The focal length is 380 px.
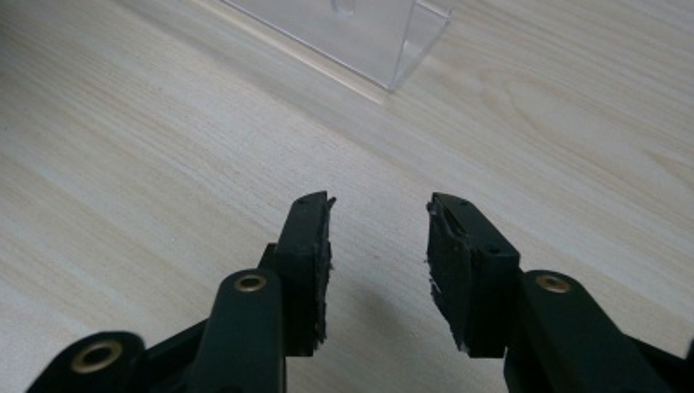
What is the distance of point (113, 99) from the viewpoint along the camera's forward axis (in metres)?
0.159

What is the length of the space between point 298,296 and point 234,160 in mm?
92

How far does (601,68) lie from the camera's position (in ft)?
0.637

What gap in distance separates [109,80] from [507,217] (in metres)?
0.179

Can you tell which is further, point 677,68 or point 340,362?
point 677,68

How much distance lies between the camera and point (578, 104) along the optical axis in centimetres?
18.2

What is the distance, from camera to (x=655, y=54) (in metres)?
0.203

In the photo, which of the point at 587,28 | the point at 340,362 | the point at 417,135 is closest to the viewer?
the point at 340,362

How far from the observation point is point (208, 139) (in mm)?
155

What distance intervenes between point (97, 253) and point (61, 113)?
2.61 inches

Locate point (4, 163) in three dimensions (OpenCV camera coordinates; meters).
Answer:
(-0.130, -0.012, 0.142)

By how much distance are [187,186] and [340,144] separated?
6.3cm

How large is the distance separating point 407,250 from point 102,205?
114mm

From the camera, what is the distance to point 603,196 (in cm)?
16.0

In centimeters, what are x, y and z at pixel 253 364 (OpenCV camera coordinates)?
(-1.3, 2.3, 5.1)

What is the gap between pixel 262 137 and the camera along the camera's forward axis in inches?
6.20

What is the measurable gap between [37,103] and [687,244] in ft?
0.901

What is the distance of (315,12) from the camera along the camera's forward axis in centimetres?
16.4

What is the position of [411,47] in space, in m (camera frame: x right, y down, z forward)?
(0.032, -0.073, 0.186)

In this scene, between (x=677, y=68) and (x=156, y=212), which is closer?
(x=156, y=212)

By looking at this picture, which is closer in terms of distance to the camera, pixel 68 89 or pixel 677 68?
pixel 68 89

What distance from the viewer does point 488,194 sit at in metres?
0.155

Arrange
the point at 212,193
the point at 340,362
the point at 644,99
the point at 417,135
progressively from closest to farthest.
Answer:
the point at 340,362 < the point at 212,193 < the point at 417,135 < the point at 644,99
